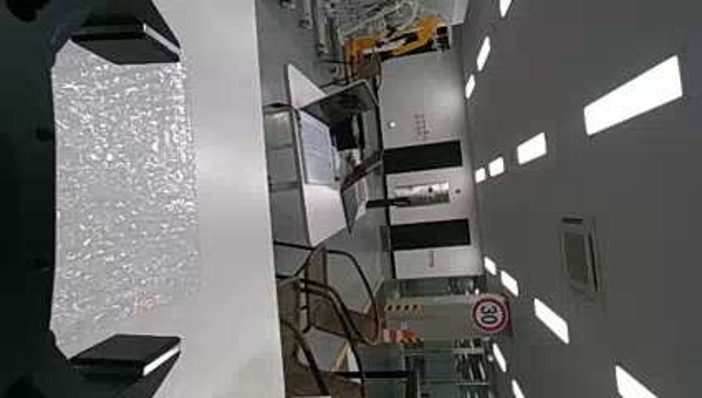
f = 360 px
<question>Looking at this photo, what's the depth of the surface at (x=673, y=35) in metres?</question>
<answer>2.25</answer>
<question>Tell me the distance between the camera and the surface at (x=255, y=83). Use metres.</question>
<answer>0.61</answer>
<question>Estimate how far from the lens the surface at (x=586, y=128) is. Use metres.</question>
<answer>3.30</answer>
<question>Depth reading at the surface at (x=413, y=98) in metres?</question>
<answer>7.42</answer>
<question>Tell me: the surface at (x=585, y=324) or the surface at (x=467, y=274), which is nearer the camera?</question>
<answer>surface at (x=585, y=324)</answer>
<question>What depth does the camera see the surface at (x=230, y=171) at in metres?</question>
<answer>0.50</answer>
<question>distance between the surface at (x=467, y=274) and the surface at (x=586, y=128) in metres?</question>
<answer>4.79</answer>
